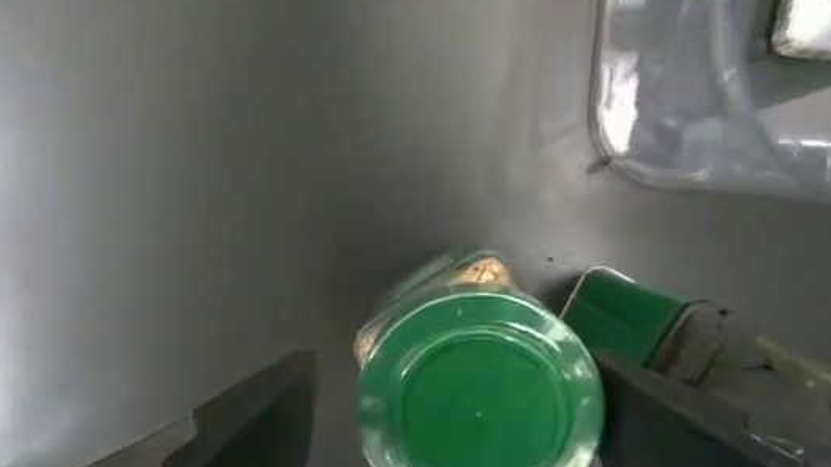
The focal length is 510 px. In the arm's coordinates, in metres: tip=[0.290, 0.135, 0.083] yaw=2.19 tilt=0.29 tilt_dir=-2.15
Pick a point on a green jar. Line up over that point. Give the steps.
Green jar: pixel (482, 393)
Spot straight below the gripper: (451, 369)
Gap right in the image: about 0.006 m
Gap up in the image: about 0.000 m
Image right, in the arm's axes = (cos(yaw), sin(yaw)) = (cos(2.19), sin(2.19)) = (-0.580, 0.814)
Image up, in the arm's axes = (-sin(yaw), cos(yaw)) = (-0.814, -0.580)
Move = gap right * image right + gap up * image up = 0.006 * (-0.580, 0.814) + 0.000 * (-0.814, -0.580) = (-0.003, 0.005) m
Target = tip + move = (0.290, 0.135) + (-0.003, 0.005) = (0.287, 0.140) m
Distance to move = sqrt((-0.003)^2 + 0.005^2) = 0.006 m
Already lined up (within 0.02 m)? 0.006 < 0.02, so yes
